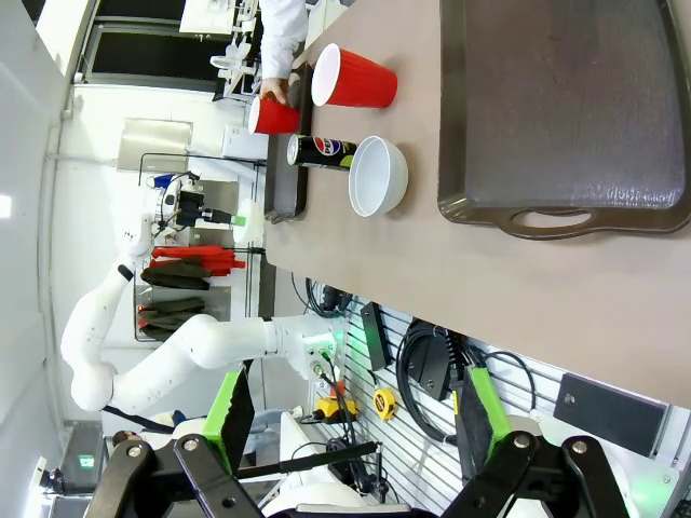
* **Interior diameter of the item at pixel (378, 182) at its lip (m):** 0.110
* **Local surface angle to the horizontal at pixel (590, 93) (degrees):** 0
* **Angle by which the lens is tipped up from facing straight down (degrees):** 63
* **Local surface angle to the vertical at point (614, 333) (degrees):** 90
